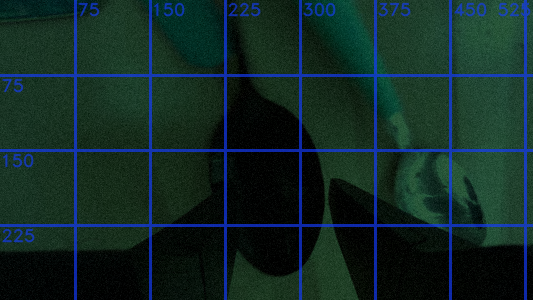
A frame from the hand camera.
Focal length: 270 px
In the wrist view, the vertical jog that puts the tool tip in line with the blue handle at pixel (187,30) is sixty-one millimetres up.
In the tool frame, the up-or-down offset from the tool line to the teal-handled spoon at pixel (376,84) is forty-one millimetres up.
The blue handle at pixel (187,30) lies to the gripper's left.
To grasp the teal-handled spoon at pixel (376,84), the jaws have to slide right.
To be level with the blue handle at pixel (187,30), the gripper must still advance ten millimetres.
